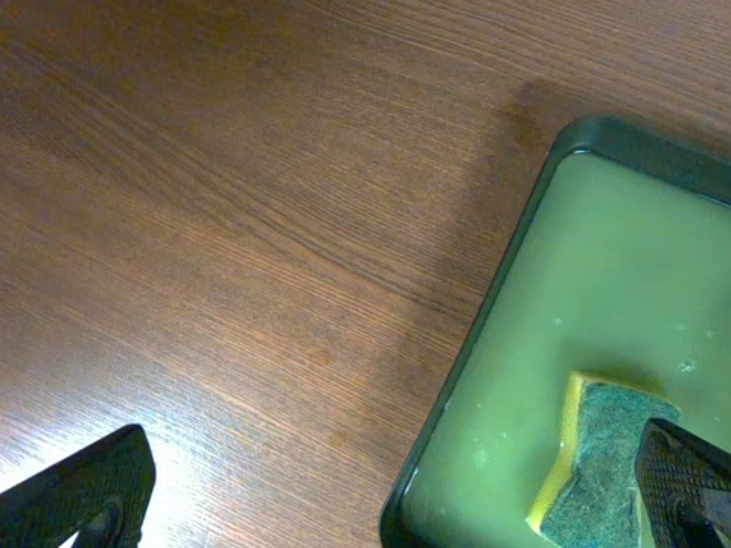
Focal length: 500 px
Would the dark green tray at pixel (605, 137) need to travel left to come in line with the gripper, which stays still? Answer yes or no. yes
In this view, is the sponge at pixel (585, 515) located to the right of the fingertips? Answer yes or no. yes
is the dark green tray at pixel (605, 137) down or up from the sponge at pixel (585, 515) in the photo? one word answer up
